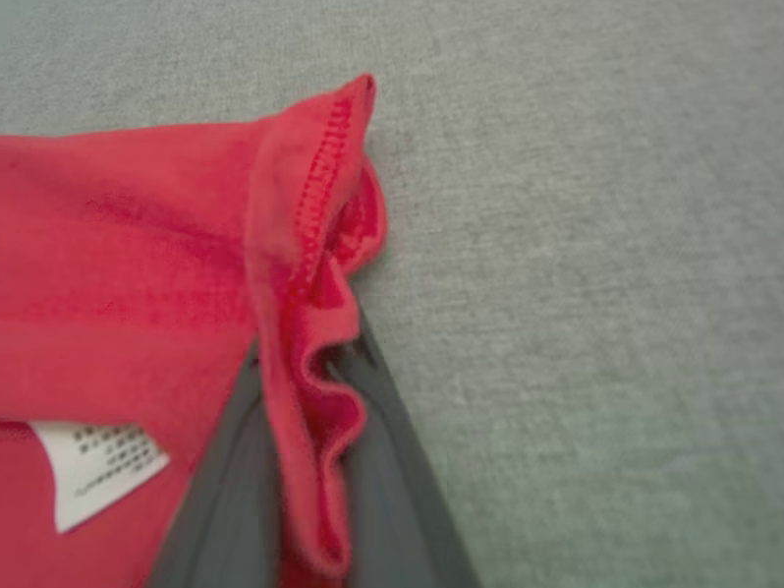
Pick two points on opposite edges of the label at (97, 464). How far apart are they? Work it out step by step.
Physical span ≈ 2.2 cm
Endpoints: (54, 475), (160, 449)
Span in the image = √((160 - 54)² + (475 - 449)²) = 109 px
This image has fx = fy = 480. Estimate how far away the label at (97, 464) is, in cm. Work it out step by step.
Depth = focal length · physical span / span in the image = 480 · 2.2 / 109 = 9.7 cm
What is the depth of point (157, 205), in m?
0.117
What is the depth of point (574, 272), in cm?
9.7
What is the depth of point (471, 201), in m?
0.110
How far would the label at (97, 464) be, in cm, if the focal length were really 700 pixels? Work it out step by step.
Depth = focal length · physical span / span in the image = 700 · 2.2 / 109 = 14.1 cm
